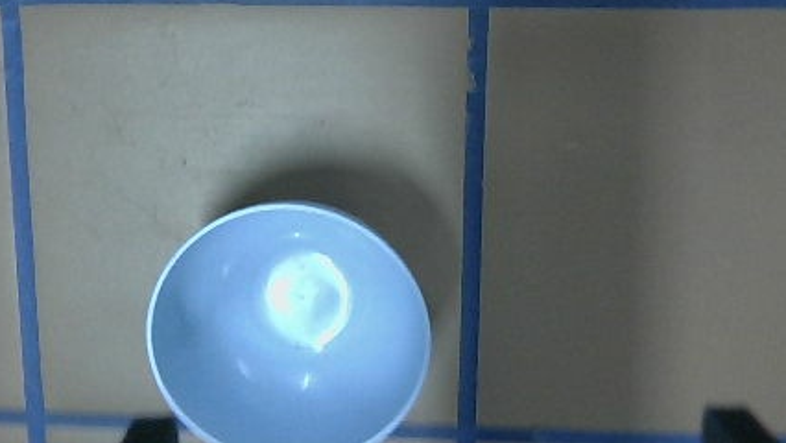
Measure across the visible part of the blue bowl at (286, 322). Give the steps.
Physical span: about 13.1 cm
Opposite edges: (146, 335), (428, 335)
Span in the image = 428 - 146 = 282 px
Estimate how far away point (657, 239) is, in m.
0.433
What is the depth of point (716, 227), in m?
0.430
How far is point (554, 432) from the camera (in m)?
0.455
